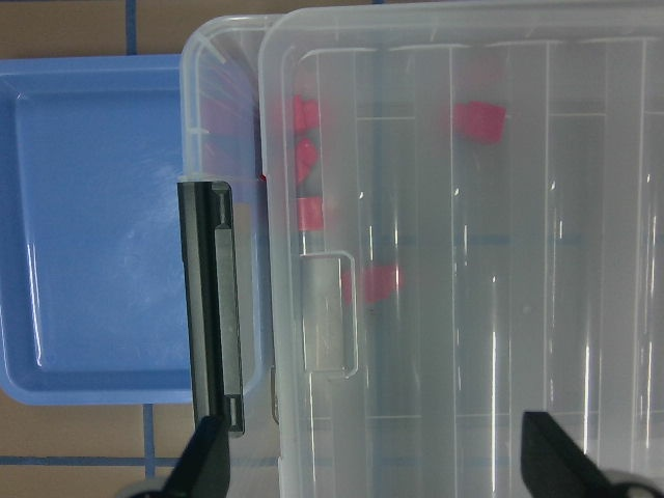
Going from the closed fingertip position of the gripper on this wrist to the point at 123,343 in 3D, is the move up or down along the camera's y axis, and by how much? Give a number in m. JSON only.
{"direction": "down", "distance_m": 0.038}

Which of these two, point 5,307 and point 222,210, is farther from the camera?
point 5,307

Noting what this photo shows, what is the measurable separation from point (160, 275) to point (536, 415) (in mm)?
419

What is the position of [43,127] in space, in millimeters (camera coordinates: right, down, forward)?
(-286, -121, 470)

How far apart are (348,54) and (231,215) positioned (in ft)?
0.462

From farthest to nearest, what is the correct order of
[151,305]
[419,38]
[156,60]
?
1. [151,305]
2. [156,60]
3. [419,38]

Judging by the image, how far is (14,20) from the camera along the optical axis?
18.18 inches

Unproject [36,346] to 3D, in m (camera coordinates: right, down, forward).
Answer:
(-0.305, 0.097, 0.492)

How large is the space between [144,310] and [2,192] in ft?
0.570

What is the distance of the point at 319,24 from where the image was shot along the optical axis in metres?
0.297

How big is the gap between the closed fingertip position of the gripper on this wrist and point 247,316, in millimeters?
212

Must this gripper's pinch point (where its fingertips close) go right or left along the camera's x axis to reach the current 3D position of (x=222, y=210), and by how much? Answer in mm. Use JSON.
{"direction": "left", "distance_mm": 85}

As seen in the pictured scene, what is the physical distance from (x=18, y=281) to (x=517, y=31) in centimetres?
49.1

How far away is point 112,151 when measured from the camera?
0.473 metres

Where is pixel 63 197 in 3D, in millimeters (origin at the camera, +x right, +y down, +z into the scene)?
(-269, -53, 477)

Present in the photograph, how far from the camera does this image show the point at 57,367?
496mm

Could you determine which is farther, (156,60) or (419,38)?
(156,60)

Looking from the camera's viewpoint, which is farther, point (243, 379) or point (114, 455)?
point (114, 455)

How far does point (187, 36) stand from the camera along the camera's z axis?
0.463 m

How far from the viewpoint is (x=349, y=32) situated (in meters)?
0.303

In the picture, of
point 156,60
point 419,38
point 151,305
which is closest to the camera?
point 419,38

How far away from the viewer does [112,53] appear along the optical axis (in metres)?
0.465

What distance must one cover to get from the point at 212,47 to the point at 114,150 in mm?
216

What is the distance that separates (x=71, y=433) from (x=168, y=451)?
0.104 meters

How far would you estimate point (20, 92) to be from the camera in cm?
46.1

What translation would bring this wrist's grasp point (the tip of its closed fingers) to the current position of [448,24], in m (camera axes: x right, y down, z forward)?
(0.057, -0.195, 0.131)

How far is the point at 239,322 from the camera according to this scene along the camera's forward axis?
32.3 centimetres
